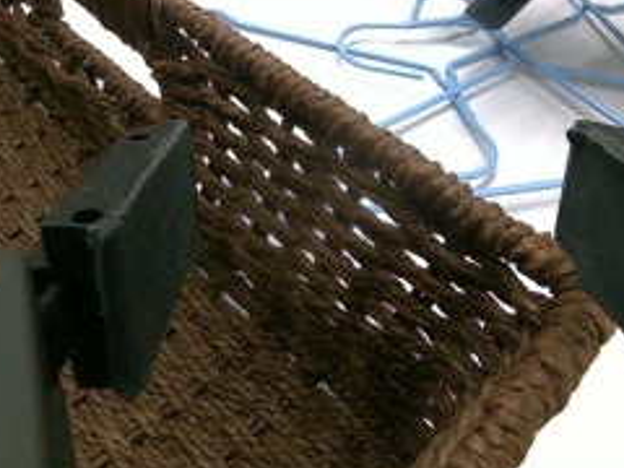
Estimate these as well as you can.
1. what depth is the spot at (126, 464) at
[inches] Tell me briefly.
The camera is 7.6 in from the spot at (126, 464).
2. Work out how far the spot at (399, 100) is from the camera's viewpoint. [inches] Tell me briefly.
The spot at (399, 100) sits about 12.6 in away.
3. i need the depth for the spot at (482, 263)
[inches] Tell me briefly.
4.9 in.
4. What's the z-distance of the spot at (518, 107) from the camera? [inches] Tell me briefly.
Close to 12.8 in.
